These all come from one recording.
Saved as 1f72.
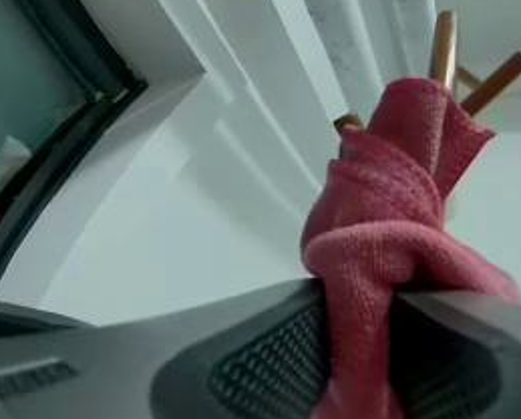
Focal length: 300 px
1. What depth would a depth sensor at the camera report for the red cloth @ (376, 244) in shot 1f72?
I'd estimate 9.3 centimetres.
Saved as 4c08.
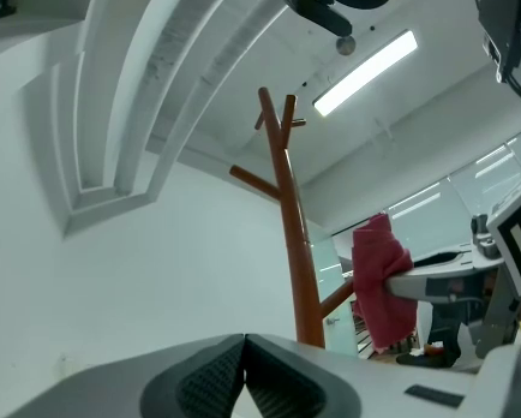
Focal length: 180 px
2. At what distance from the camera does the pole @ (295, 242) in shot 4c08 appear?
I'd say 24.2 centimetres.
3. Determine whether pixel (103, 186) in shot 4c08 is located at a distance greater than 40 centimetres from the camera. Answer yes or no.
yes
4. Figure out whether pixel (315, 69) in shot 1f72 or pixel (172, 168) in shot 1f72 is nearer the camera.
Pixel (172, 168) in shot 1f72, I think.
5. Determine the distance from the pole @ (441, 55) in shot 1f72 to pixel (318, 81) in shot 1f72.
Around 66.1 centimetres.
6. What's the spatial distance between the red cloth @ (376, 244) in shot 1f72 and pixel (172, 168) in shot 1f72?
60.5 centimetres or so.
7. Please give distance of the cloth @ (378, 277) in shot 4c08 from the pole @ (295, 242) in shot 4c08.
Roughly 11.3 centimetres.
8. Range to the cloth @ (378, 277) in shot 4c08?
Maybe 18.4 centimetres.
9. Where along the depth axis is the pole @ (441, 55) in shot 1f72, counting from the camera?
Roughly 24.3 centimetres.
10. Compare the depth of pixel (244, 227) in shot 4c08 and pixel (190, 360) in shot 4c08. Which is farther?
Pixel (244, 227) in shot 4c08 is farther.
